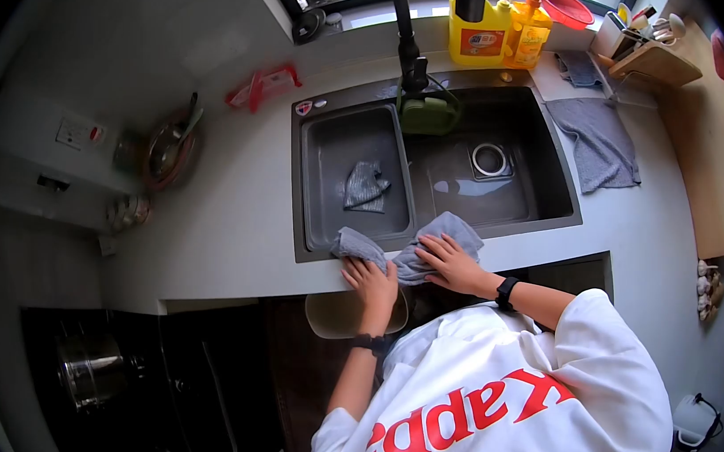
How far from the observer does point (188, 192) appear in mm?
725

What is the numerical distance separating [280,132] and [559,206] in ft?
2.390

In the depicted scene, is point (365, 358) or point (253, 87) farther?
point (253, 87)

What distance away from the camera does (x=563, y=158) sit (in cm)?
50.0

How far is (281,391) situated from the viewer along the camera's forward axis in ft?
4.128

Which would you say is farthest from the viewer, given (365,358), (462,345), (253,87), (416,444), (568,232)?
(253,87)

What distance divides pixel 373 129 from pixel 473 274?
468 millimetres

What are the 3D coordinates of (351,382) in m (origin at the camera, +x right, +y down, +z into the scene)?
(-0.016, 0.250, 0.387)

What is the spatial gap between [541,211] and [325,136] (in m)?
0.625

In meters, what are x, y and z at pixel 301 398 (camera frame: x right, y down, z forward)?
(-0.345, 0.970, 1.295)

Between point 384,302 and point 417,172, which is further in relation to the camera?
point 417,172

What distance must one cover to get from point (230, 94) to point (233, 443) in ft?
4.132

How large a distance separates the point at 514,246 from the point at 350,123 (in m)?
0.528

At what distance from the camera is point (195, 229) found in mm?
703

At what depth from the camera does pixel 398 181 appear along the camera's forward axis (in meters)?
0.656

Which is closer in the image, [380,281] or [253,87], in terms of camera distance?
[380,281]

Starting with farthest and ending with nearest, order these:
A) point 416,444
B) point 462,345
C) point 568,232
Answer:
point 568,232, point 462,345, point 416,444

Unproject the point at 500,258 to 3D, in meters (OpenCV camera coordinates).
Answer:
(0.281, 0.062, 0.500)

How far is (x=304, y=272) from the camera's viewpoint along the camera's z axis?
0.586 meters

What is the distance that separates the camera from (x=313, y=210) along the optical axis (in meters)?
0.649

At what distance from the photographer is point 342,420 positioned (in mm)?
318

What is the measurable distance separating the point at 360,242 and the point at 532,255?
366 millimetres

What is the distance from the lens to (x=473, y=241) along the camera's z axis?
0.513 metres
